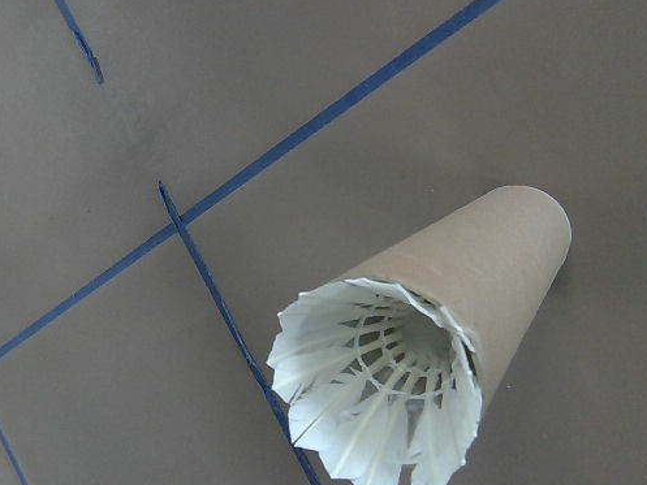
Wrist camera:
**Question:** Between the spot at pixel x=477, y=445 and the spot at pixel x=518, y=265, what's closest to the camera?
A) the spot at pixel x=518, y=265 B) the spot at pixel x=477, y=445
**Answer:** A)

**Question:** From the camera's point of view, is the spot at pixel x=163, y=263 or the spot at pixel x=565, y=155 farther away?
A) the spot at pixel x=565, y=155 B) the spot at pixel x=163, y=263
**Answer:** B)

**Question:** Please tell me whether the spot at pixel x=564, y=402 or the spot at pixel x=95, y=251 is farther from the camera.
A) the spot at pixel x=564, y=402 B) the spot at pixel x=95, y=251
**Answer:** B)

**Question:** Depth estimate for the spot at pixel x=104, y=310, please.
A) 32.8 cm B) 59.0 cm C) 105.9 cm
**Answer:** B)

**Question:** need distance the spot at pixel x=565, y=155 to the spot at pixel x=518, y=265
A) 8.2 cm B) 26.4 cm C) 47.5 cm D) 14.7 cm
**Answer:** D)

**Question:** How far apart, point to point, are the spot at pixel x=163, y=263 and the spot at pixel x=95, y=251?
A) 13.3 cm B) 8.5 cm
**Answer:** B)

